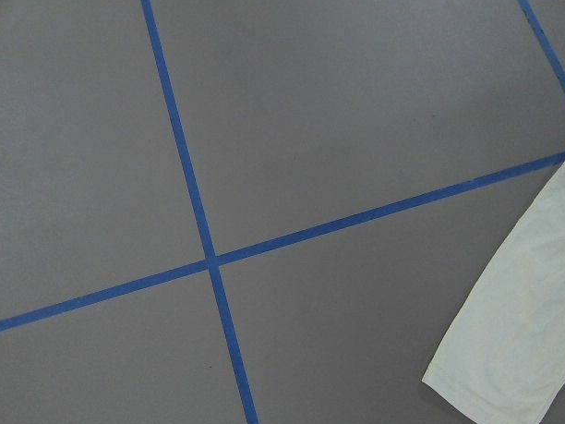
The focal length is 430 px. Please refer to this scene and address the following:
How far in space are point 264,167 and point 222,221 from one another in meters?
0.069

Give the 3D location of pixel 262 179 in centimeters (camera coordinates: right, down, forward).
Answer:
(-2.0, -3.3, 43.5)

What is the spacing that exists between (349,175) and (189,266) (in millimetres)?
182

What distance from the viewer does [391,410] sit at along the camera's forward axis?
0.380 metres

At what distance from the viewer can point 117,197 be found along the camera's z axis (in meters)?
0.436

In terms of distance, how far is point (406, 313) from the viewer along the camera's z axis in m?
0.399

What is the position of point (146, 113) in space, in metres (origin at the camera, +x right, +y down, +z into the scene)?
(-0.145, -0.105, 0.457)

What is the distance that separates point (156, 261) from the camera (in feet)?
1.373

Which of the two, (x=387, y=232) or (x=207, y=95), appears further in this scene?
(x=207, y=95)

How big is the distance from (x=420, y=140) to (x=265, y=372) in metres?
0.273

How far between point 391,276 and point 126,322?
255mm

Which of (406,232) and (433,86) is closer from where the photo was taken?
(406,232)

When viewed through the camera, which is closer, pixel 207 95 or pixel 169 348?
pixel 169 348

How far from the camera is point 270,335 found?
0.398 metres

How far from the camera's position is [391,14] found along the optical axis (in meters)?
0.475

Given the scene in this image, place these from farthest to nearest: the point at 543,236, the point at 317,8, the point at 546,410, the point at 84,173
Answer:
1. the point at 317,8
2. the point at 84,173
3. the point at 543,236
4. the point at 546,410

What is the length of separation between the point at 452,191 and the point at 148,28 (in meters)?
0.373

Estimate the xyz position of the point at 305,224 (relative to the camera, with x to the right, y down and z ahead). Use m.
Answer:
(0.022, 0.013, 0.423)

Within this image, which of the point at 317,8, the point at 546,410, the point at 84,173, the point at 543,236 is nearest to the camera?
the point at 546,410

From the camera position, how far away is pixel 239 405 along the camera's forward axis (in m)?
0.385

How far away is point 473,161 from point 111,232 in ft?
1.210

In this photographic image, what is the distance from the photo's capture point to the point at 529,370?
0.381 m

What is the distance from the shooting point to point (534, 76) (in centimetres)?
45.2
